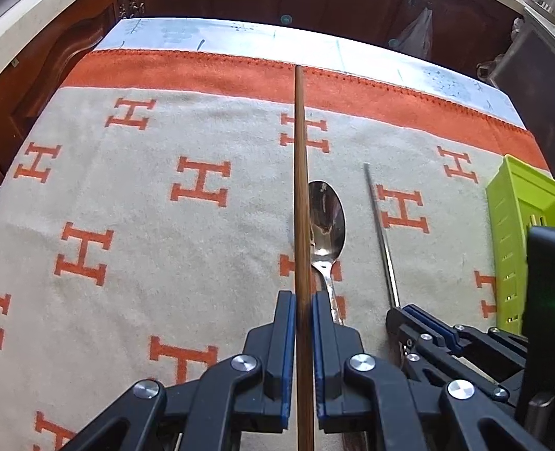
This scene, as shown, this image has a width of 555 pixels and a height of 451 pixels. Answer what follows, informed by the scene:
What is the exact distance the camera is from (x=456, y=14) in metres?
0.744

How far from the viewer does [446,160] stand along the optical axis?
308mm

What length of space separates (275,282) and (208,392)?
15.5 cm

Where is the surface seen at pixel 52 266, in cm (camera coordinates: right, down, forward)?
(-17.4, 3.3, 20.2)

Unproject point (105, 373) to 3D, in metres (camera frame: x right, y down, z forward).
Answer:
(-0.117, 0.099, 0.176)

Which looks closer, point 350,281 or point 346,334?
point 346,334

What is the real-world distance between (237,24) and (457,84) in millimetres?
344

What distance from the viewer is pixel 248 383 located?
7.6cm

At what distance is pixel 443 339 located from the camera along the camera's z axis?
0.165 m

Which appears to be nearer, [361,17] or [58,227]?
[58,227]

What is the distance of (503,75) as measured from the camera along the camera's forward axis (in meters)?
0.805

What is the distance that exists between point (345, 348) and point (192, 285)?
0.491 ft

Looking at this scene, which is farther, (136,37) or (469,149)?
(136,37)

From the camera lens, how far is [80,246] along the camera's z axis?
213mm

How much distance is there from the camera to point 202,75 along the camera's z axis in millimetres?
317

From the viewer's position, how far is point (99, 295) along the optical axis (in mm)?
200

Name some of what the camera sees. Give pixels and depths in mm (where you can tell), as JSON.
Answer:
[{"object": "brown wooden chopstick", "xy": [300, 208]}, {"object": "cream cloth", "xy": [147, 219], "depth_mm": 233}]

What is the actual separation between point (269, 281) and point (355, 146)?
0.157 m
